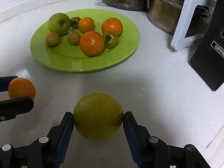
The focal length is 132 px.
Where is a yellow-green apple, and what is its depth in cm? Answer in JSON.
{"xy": [98, 116], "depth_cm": 11.1}
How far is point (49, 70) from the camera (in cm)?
21.2
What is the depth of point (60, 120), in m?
0.159
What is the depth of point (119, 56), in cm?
20.2
